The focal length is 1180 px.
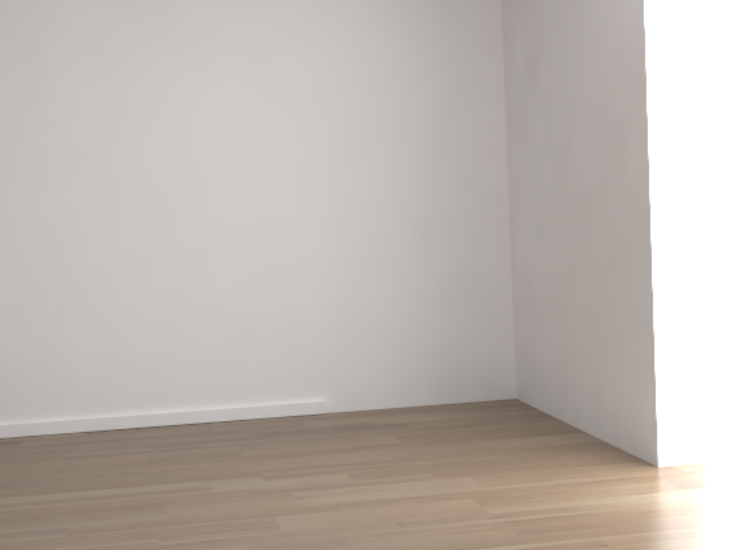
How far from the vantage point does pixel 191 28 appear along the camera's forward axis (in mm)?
5731

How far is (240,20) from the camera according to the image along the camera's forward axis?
5.77 m

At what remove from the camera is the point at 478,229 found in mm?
6058

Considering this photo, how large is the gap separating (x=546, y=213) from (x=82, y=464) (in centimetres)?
239

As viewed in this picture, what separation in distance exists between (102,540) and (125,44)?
2.75 m

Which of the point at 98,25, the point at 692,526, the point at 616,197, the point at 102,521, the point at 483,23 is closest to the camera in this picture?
the point at 692,526

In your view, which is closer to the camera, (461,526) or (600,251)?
(461,526)

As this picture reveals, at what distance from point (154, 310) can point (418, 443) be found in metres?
1.53

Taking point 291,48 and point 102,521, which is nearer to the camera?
point 102,521

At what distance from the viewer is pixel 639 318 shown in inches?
180

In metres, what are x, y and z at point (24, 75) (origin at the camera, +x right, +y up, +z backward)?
(-1.63, 0.95, -5.59)

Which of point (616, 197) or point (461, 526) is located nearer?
point (461, 526)

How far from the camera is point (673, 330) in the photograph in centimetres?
446

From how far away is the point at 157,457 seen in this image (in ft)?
16.5

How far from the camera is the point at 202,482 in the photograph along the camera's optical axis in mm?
4527

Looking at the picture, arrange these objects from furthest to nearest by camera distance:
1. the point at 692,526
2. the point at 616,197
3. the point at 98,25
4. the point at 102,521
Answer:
the point at 98,25 > the point at 616,197 > the point at 102,521 > the point at 692,526

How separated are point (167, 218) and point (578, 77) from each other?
2084 millimetres

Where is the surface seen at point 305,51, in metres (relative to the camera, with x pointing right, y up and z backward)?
(-0.30, 1.11, -5.84)

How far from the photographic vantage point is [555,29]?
5291 millimetres

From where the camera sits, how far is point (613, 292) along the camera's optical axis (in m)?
4.80

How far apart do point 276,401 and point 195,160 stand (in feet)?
4.16

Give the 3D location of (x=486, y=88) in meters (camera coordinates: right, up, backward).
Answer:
(0.61, 0.95, -6.03)

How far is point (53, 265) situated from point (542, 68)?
251cm
